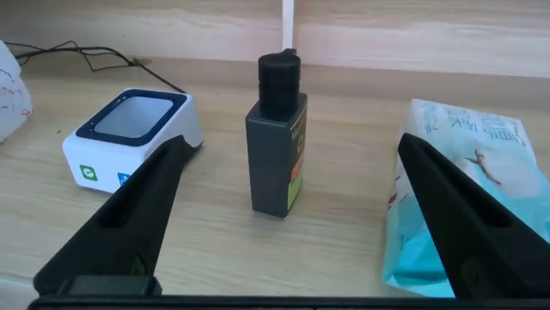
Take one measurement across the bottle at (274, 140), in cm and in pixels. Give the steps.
Physical size ≈ 14.1 cm
Edges: (271, 215), (279, 52)
Size in pixels = √((279 − 271)² + (215 − 52)²) = 163 px
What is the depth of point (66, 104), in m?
0.456
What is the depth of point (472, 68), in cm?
51.8
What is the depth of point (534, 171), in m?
0.190
